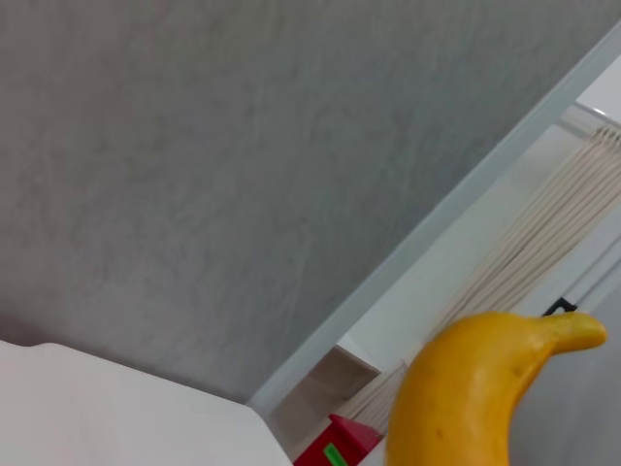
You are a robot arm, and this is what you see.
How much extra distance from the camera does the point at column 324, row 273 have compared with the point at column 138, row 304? 135 mm
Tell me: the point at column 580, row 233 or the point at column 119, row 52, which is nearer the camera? the point at column 119, row 52
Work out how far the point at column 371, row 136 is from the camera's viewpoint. 612 mm
